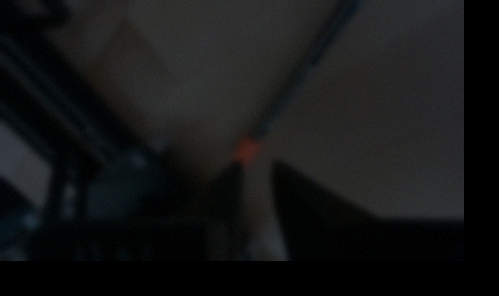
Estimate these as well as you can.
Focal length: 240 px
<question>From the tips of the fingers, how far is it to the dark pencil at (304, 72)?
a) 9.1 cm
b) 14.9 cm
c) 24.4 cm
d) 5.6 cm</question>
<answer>d</answer>
